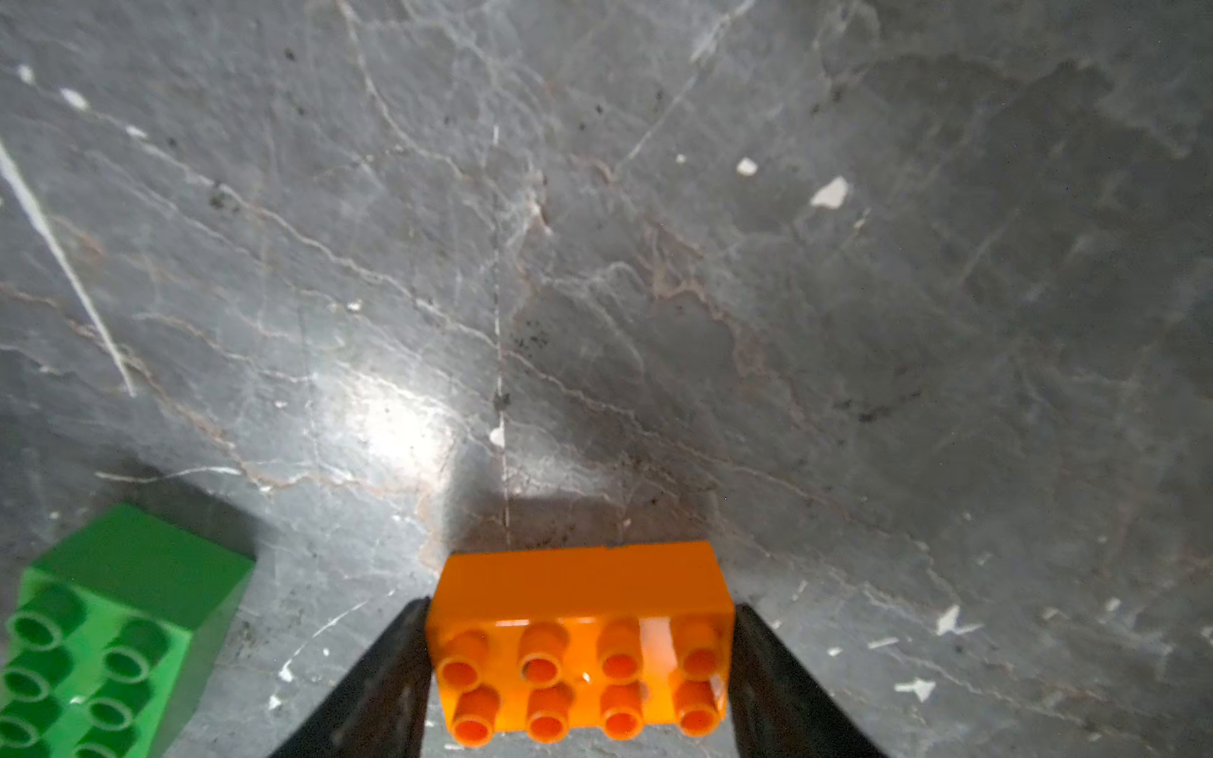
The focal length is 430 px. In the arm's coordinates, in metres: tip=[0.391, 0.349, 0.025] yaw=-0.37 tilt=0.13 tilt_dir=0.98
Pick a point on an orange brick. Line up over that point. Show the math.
Orange brick: pixel (582, 646)
Going straight down, the gripper lands at: (588, 622)
Error right in the picture ~ -0.002 m
Error up in the picture ~ 0.005 m (measured in the arm's xy plane; from this camera angle, the point appears below the landing spot)
Picture right, in the arm's axes = (cos(yaw), sin(yaw)) = (cos(-0.37), sin(-0.37)) = (0.932, -0.362)
Picture up, in the arm's axes = (-sin(yaw), cos(yaw)) = (0.362, 0.932)
Move = error right * picture right + error up * picture up = -0.002 * (0.932, -0.362) + 0.005 * (0.362, 0.932) = (0.000, 0.005) m
New position = tip + move = (0.391, 0.349) + (0.000, 0.005) = (0.391, 0.354) m
Length of the move = sqrt(0.000**2 + 0.005**2) = 0.005 m
Lined up to begin with (within 0.02 m)? 0.005 < 0.02, so yes
